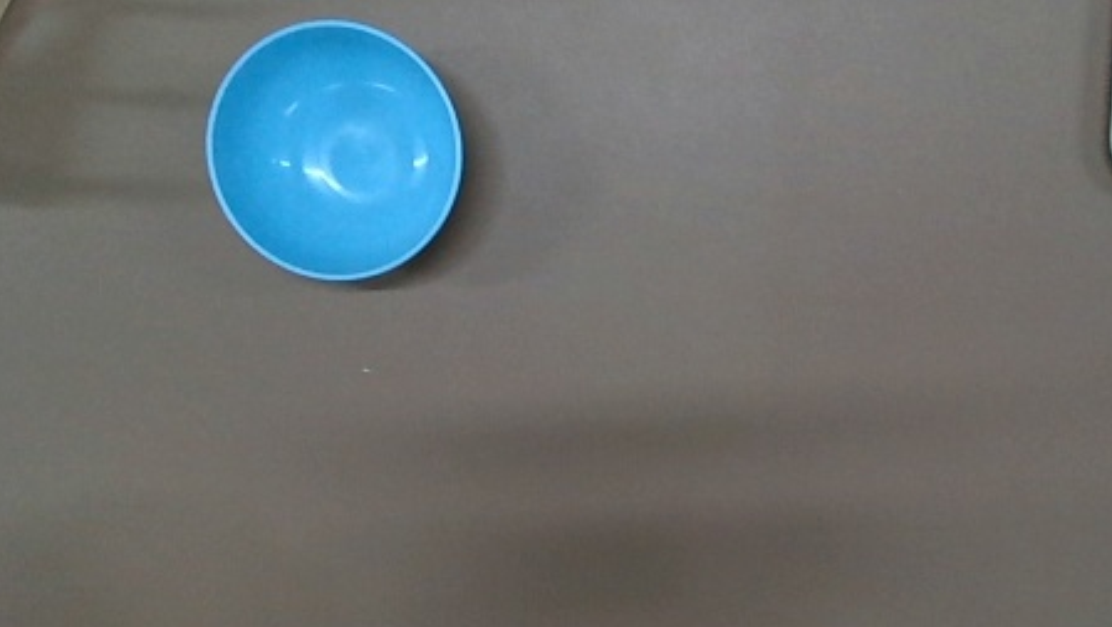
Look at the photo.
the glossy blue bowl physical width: 0.133m.
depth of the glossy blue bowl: 0.539m.
